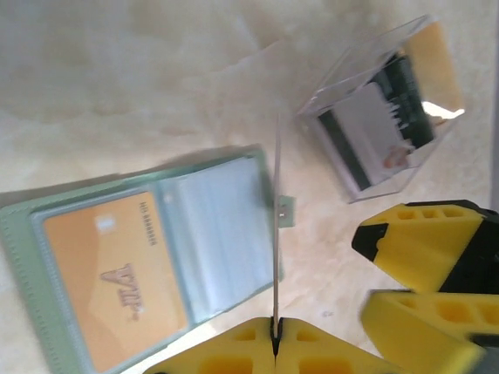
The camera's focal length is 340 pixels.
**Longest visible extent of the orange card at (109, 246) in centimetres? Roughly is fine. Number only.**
9

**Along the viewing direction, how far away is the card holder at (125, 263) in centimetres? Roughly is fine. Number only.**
18

